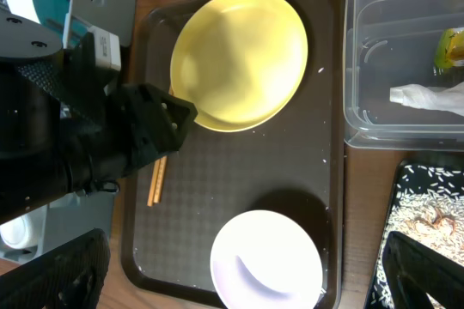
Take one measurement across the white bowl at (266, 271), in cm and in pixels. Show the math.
Physical size ~ 11.7 cm
Edge pixels: (210, 259), (320, 259)
Apparent size = 320 - 210 = 110 px
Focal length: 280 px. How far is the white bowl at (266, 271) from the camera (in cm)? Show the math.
Depth = focal length * physical size / apparent size = 280 * 11.7 / 110 = 29.8 cm
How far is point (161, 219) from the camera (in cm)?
38.8
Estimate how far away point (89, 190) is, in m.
0.210
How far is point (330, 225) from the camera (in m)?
0.309
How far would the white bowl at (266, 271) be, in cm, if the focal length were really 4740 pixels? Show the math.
Depth = focal length * physical size / apparent size = 4740 * 11.7 / 110 = 504.2 cm
